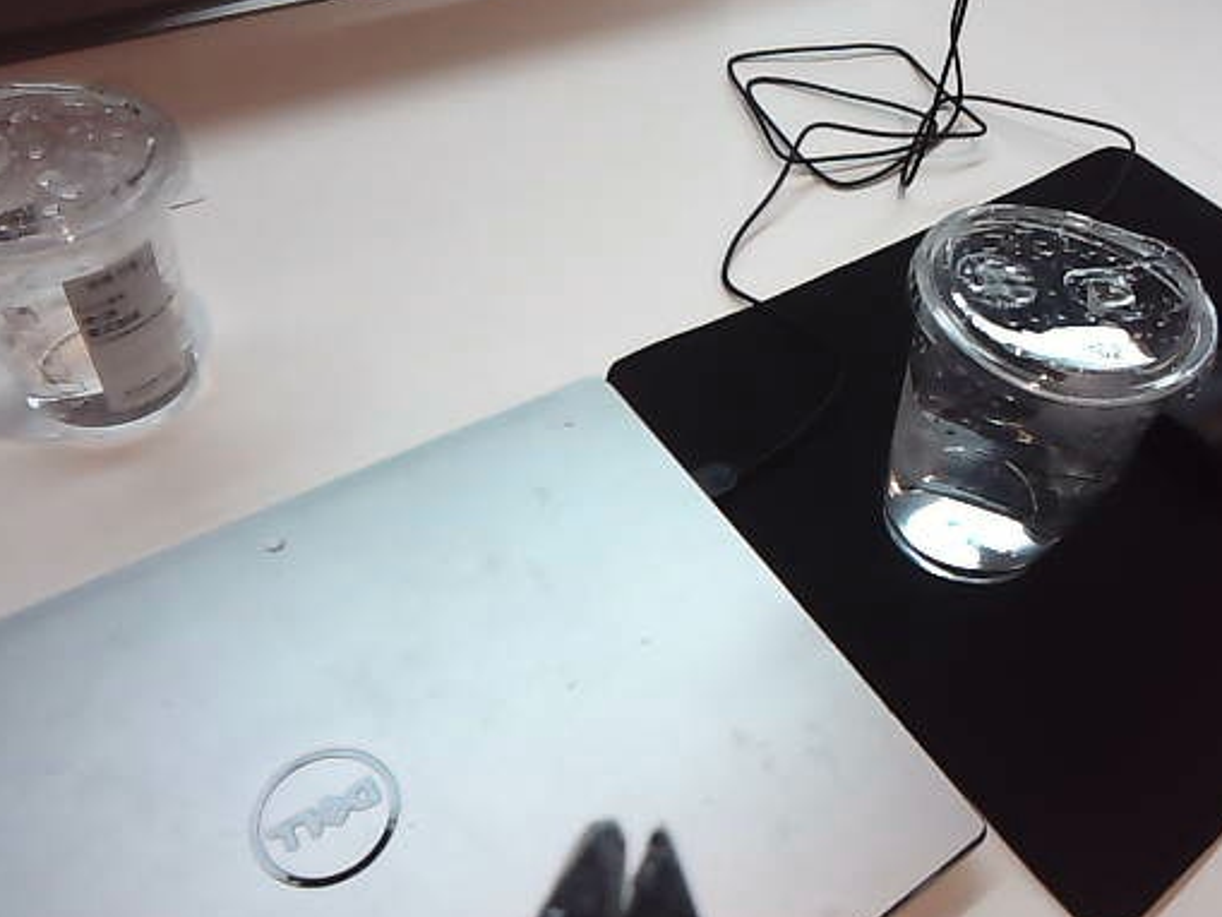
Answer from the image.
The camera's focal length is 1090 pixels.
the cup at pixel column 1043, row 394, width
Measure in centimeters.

8.1 centimeters, roughly.

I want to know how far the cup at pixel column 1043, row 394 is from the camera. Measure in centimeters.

Roughly 32.5 centimeters from the viewpoint.

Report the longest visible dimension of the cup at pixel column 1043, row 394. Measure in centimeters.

It's 13.0 centimeters long.

